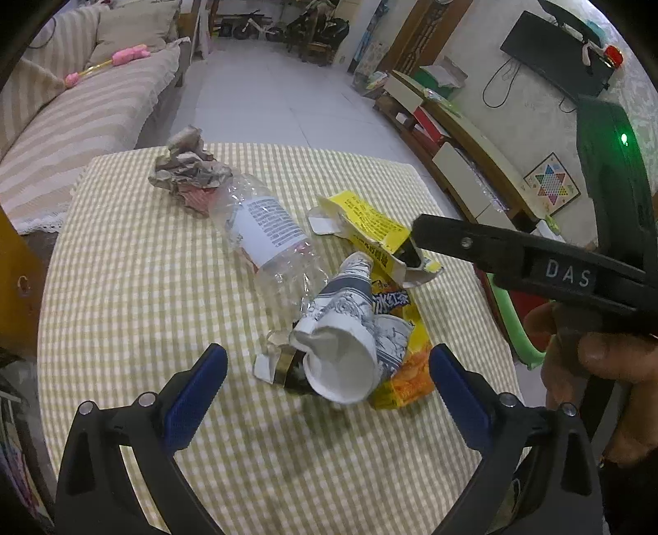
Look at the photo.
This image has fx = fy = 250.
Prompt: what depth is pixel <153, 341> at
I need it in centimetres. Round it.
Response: 16 centimetres or so.

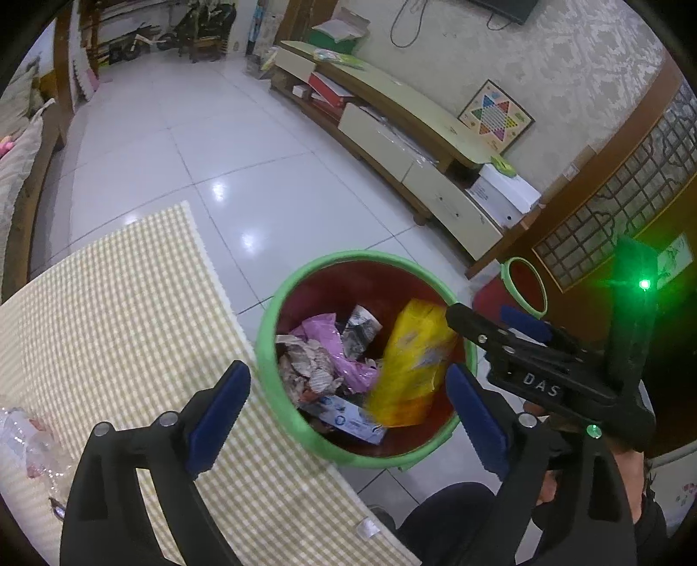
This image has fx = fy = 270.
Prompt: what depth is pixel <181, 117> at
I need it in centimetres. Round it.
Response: 107 centimetres or so.

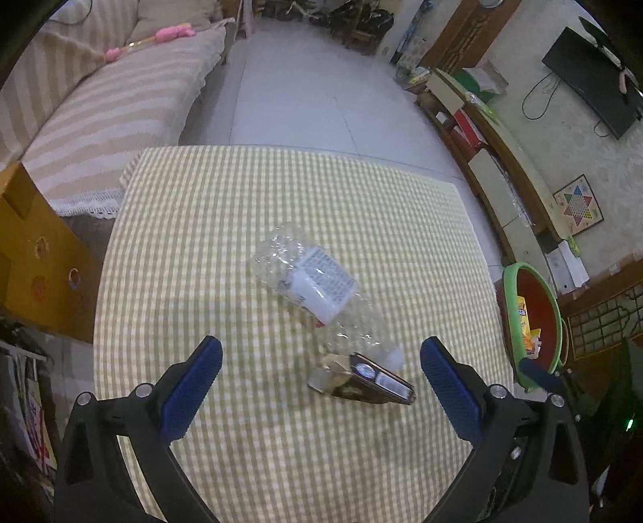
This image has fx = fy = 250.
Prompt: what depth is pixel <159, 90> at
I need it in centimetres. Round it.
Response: 40 centimetres or so.

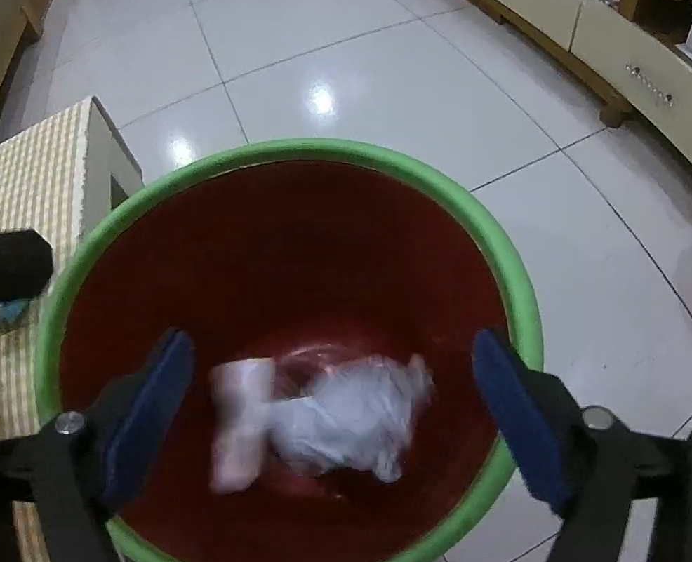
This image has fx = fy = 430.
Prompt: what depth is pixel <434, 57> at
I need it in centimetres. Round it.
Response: 98 centimetres or so.

